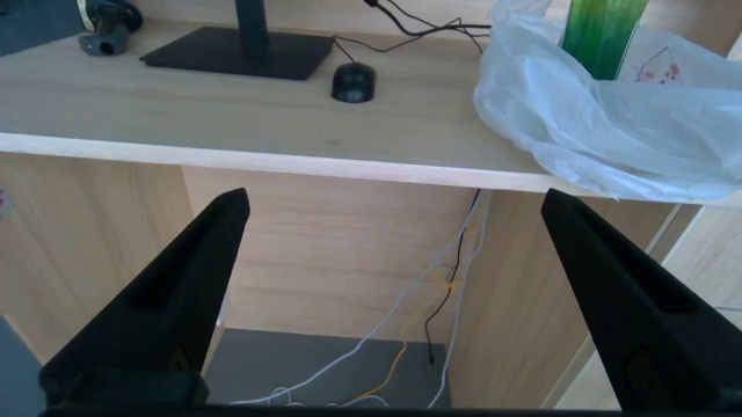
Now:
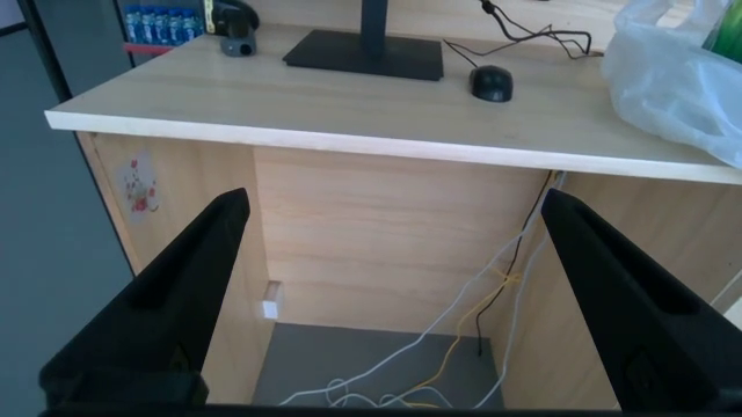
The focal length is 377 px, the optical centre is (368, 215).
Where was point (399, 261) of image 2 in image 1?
[339, 266]
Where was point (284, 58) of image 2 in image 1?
[142, 57]
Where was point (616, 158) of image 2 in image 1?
[446, 166]
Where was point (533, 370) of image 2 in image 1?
[471, 381]
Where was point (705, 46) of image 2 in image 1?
[559, 42]
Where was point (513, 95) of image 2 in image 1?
[374, 95]
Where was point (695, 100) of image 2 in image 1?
[526, 101]
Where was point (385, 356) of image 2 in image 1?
[332, 362]
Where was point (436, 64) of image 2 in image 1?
[311, 62]
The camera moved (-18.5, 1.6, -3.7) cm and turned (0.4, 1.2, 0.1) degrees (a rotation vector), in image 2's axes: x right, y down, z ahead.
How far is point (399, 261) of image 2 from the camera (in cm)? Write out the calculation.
Same point in image 1: (339, 266)
Lens distortion: small
With the camera's turn undone = (339, 266) rotated by (-0.4, -1.2, -0.1) degrees = (331, 269)
Parallax in x = 331 - 399 = -68 px
Pixels from centre = 331 - 368 = -37 px
Depth = (focal length * move right - pixels from centre * move ahead) / parallax = (377 * (-18.5) - (-37) * (-3.7)) / (-68) = (-6974.5 - 136.9) / (-68) = -7111.4 / (-68) = 104.6 cm
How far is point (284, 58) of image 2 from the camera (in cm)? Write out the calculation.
Same point in image 1: (142, 57)
Lens distortion: small
With the camera's turn undone = (142, 57) rotated by (-0.4, -1.2, -0.1) degrees = (132, 58)
Parallax in x = 132 - 284 = -152 px
Pixels from centre = 132 - 368 = -236 px
Depth = (focal length * move right - pixels from centre * move ahead) / parallax = (377 * (-18.5) - (-236) * (-3.7)) / (-152) = (-6974.5 - 873.2) / (-152) = -7847.7 / (-152) = 51.6 cm
